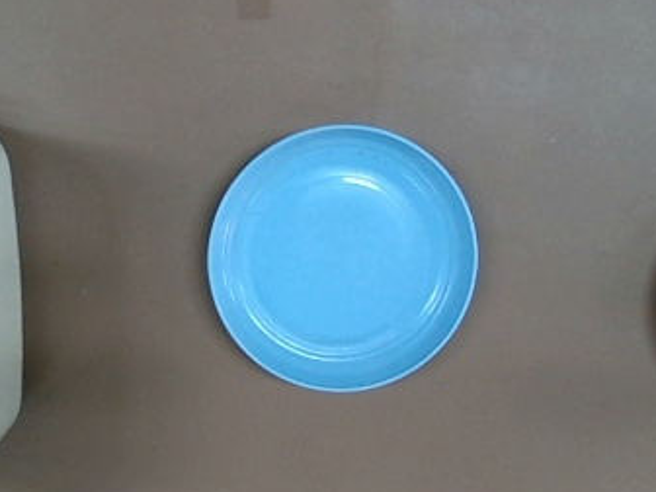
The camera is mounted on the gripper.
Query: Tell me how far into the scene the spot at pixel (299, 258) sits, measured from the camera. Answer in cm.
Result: That's 56.5 cm.
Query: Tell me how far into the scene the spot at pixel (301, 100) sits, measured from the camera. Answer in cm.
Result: That's 55.6 cm.
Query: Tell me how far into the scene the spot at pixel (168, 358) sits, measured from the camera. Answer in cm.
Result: That's 57.1 cm.
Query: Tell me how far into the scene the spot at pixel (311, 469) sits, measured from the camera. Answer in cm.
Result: That's 59.9 cm.
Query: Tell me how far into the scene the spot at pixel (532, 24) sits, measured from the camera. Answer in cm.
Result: That's 56.9 cm.
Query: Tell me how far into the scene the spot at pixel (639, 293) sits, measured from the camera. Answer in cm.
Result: That's 61.1 cm.
